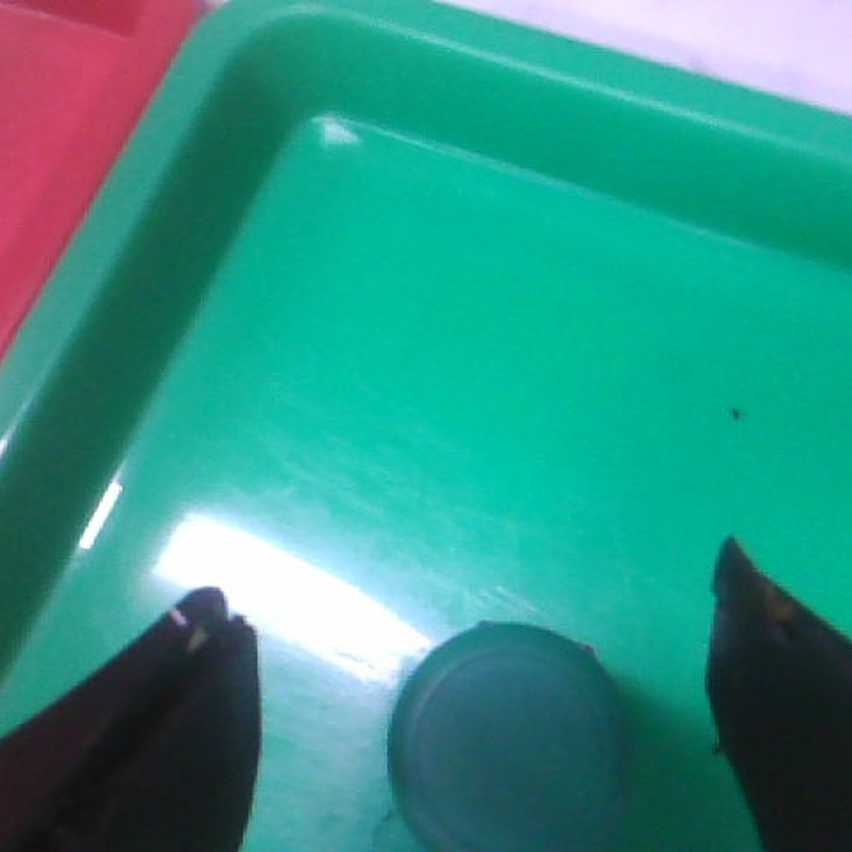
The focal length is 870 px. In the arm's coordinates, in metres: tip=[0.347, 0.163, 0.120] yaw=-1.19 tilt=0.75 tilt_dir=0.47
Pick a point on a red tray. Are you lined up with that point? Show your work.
Red tray: pixel (22, 93)
Where the gripper would land if lowered straight down: (493, 661)
Error right in the picture: about -0.143 m
Error up in the picture: about 0.177 m
Picture right, in the arm's axes = (cos(yaw), sin(yaw)) = (cos(-1.19), sin(-1.19)) = (0.372, -0.928)
Picture up, in the arm's axes = (-sin(yaw), cos(yaw)) = (0.928, 0.372)
Move = error right * picture right + error up * picture up = -0.143 * (0.372, -0.928) + 0.177 * (0.928, 0.372) = (0.111, 0.199) m
New position = tip + move = (0.347, 0.163) + (0.111, 0.199) = (0.458, 0.362) m
Distance to move = sqrt(0.111^2 + 0.199^2) = 0.228 m
Lined up (within 0.02 m)? 0.228 >= 0.02, so no
